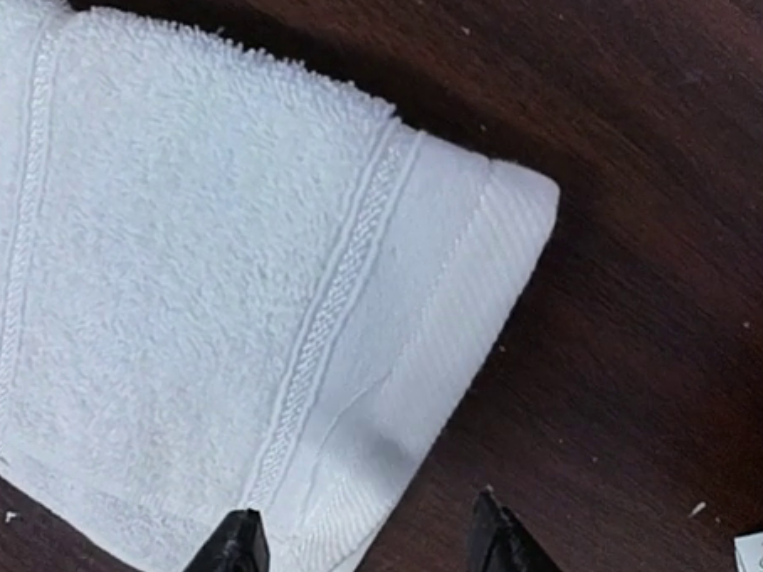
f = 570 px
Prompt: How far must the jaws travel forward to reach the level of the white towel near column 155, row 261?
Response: 0.034 meters

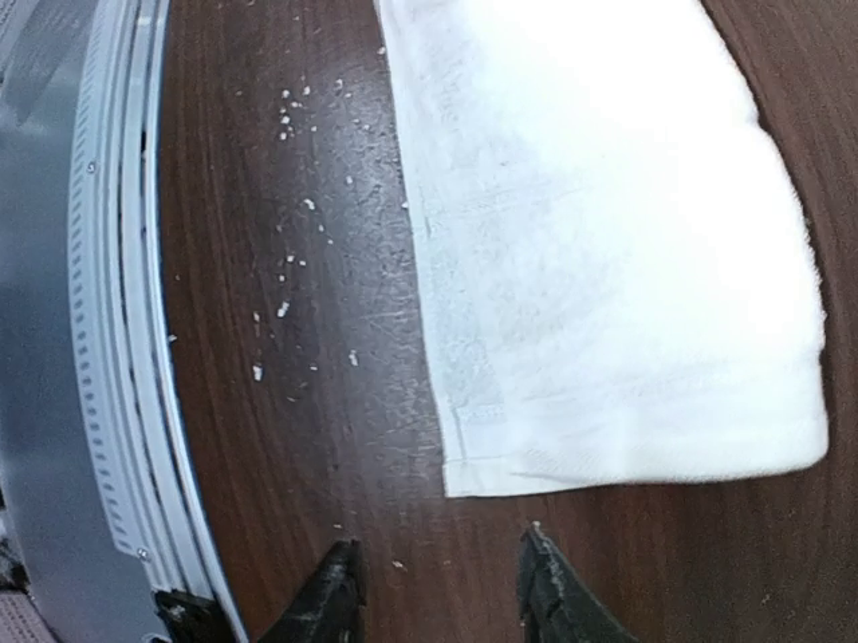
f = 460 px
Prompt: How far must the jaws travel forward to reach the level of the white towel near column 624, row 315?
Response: 0.067 meters

